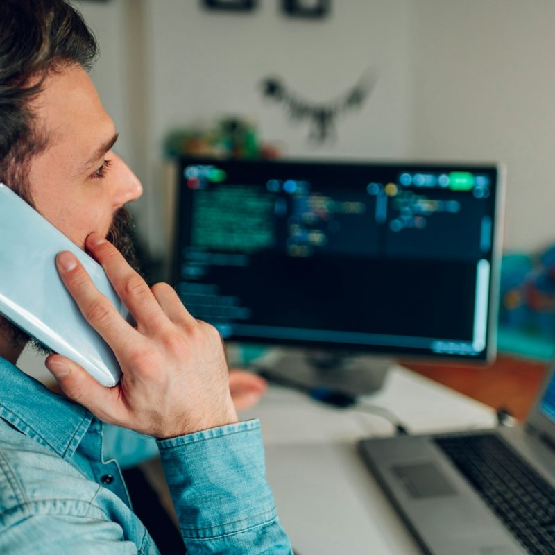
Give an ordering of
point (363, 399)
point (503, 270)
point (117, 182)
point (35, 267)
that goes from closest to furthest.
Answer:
1. point (35, 267)
2. point (117, 182)
3. point (363, 399)
4. point (503, 270)

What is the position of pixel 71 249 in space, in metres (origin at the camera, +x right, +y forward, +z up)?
(-0.24, 0.73, 0.03)

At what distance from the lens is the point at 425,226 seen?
4.02ft

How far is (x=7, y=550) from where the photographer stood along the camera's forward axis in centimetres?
48

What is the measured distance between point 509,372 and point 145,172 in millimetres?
2385

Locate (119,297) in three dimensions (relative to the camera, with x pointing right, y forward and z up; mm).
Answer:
(-189, 758, -25)

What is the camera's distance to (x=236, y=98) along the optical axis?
140 inches

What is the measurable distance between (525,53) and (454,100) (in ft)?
1.61

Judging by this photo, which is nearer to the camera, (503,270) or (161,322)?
(161,322)

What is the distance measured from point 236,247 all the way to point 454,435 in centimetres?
55

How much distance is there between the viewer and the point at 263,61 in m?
3.56

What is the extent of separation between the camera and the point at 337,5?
367 cm

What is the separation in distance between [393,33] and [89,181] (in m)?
3.42

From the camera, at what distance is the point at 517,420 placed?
1.23m

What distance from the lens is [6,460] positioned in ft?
1.74

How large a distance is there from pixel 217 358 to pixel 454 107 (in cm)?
327

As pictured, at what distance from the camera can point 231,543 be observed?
0.68 m

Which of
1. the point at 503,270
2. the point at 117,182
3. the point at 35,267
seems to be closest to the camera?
the point at 35,267

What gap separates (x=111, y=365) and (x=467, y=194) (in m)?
0.78

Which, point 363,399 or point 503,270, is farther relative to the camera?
point 503,270

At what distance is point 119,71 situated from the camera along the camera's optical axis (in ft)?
11.0

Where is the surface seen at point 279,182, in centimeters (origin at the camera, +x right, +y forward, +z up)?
(0, 127, 19)
